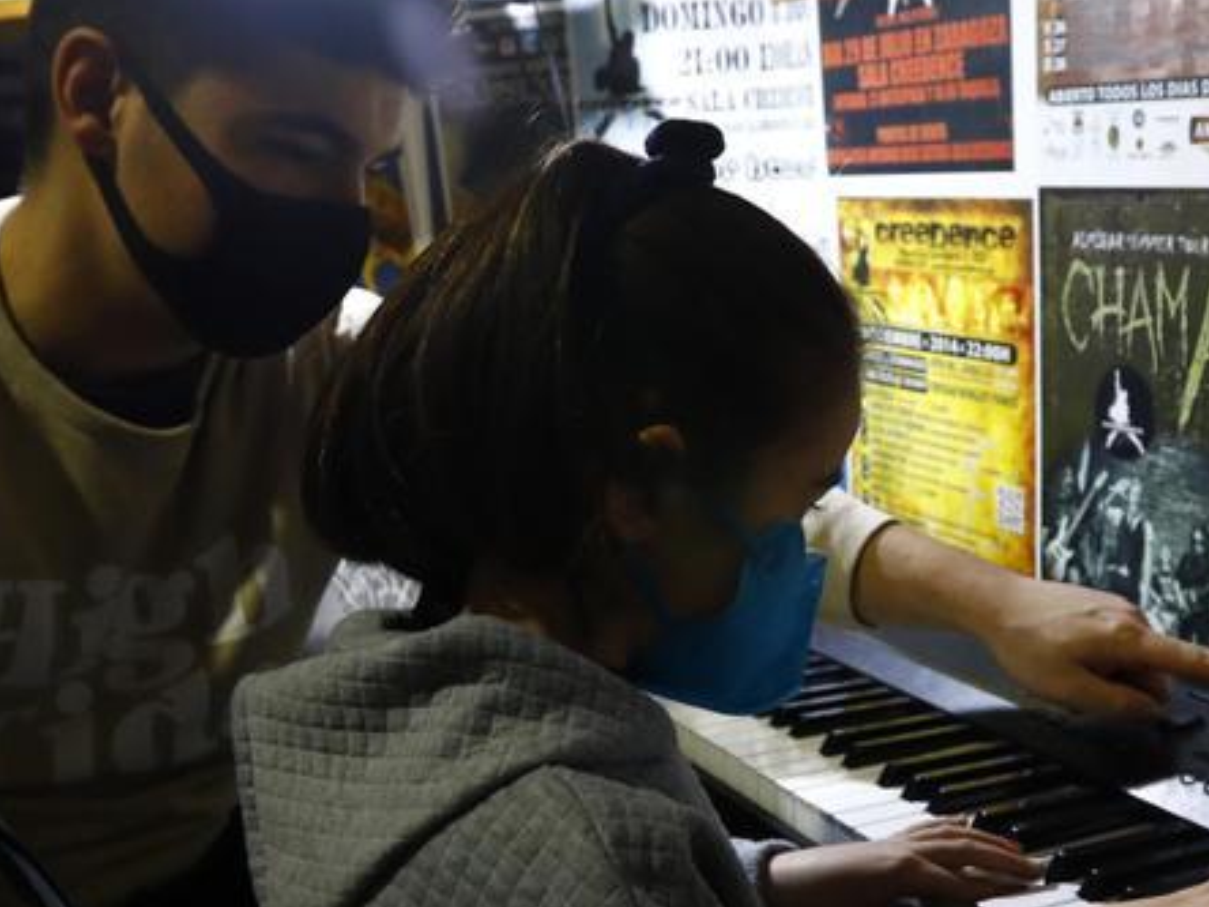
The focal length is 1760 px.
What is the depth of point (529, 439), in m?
0.584
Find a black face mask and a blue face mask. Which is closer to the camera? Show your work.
Black face mask: pixel (243, 251), depth ≈ 88.3 cm
Blue face mask: pixel (736, 633), depth ≈ 68.0 cm
Depths: 68.0 < 88.3
Answer: blue face mask
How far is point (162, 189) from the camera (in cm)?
86.6
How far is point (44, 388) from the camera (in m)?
0.892
